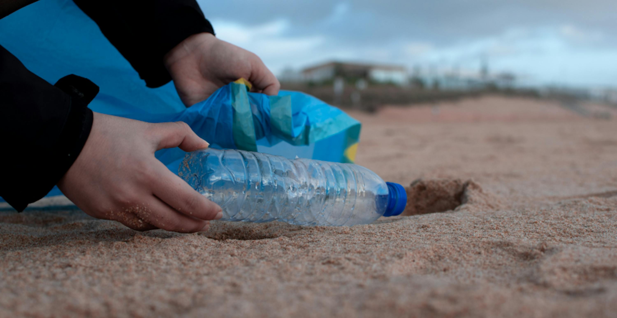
### If I'm looking through this camera, how far away is the clear plastic bottle located at [290, 188], in cm? Roughly is fine.
It's roughly 44 cm from the lens.

### I want to know how far the surface at [241, 178] is from the camera. (Unit: cm) Roughly is fine.
It's roughly 42 cm from the lens.

### Is the surface at [229, 210] more than 95 cm from where the picture was taken? (Y/N)
N

### Estimate the distance between the camera and the surface at [304, 207]. (Unit: cm) Roughly is fine.
46 cm.

### Can you tell how far the surface at [263, 84] is from the camera, in cm? Roughly is fine.
Its depth is about 47 cm.

